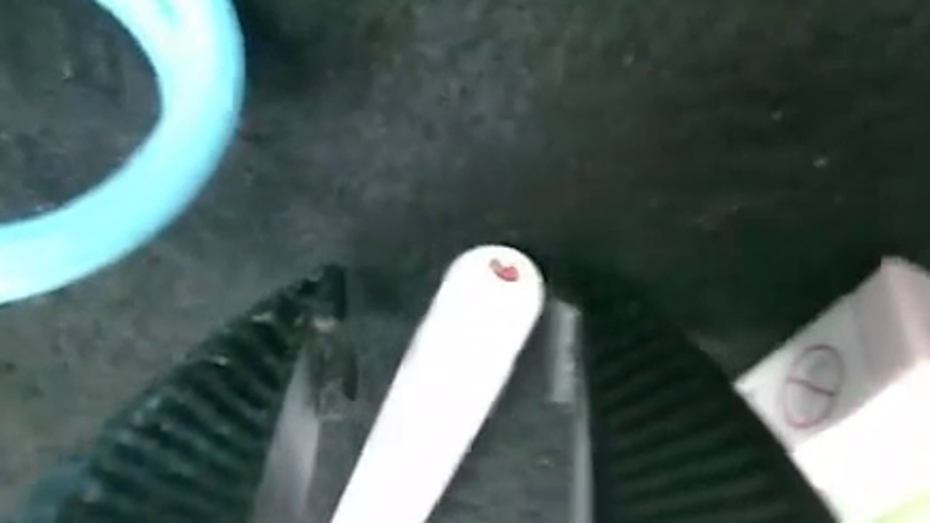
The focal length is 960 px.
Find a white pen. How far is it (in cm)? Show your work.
Position in the image: (406, 468)
Endpoints: (361, 454), (441, 494)
Size in pixels = √((441 - 361)² + (494 - 454)²) = 89 px
True size ≈ 1.4 cm
Distance from the camera = focal length · true size / size in pixels = 960 · 1.4 / 89 = 15.1 cm
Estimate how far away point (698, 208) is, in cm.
10.6
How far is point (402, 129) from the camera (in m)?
0.106
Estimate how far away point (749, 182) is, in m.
0.103
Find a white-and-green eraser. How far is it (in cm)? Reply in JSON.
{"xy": [907, 404], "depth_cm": 10.2}
